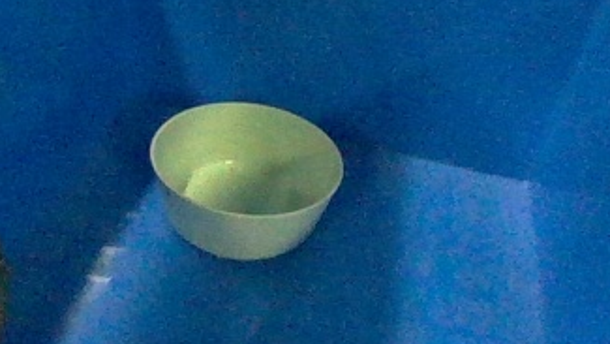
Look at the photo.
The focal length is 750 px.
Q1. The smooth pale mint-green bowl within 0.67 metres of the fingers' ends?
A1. Yes.

